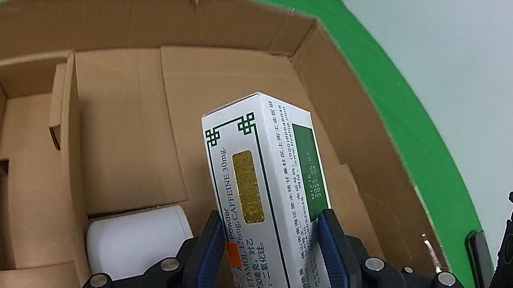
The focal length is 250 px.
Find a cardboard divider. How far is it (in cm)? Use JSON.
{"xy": [64, 104], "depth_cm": 10.5}
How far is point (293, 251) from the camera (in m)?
0.095
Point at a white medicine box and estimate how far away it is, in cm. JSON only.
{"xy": [268, 194], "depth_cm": 10.1}
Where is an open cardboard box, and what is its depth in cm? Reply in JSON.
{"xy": [232, 18], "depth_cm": 22.6}
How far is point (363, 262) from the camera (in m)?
0.080
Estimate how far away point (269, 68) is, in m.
0.290
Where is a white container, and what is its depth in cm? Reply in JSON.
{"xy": [138, 243], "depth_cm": 10.8}
